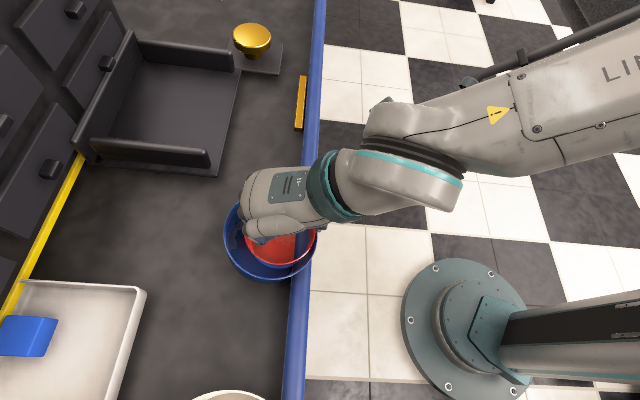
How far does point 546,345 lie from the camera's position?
2.873 ft

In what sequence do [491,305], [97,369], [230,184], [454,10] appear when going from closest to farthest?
[97,369] < [230,184] < [491,305] < [454,10]

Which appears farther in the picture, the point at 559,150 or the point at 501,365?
the point at 501,365

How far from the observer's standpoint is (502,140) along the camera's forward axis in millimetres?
167

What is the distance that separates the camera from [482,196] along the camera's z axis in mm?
1534

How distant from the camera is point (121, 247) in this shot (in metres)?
0.415

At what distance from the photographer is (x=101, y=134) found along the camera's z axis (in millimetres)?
455

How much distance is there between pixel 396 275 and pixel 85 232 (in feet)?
3.681

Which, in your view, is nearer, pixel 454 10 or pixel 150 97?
pixel 150 97

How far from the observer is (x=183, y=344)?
37.3 centimetres

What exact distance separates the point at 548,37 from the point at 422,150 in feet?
9.441

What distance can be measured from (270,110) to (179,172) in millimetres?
196

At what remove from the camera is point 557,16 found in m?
2.407

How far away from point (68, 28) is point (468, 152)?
491 mm

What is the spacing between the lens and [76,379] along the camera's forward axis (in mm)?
342

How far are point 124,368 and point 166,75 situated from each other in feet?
1.504

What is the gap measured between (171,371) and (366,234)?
107.5 cm

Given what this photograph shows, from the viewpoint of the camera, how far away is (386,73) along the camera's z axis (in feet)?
6.105

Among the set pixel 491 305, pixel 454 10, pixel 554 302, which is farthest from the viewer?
pixel 454 10

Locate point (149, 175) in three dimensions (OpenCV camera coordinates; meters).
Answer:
(-0.261, -0.038, 0.468)

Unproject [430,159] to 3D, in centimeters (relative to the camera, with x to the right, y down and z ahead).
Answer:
(6.8, -2.5, 18.8)

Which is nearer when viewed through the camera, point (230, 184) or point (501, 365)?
point (230, 184)

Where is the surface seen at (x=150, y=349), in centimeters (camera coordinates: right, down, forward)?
(-20.3, 17.9, 36.6)
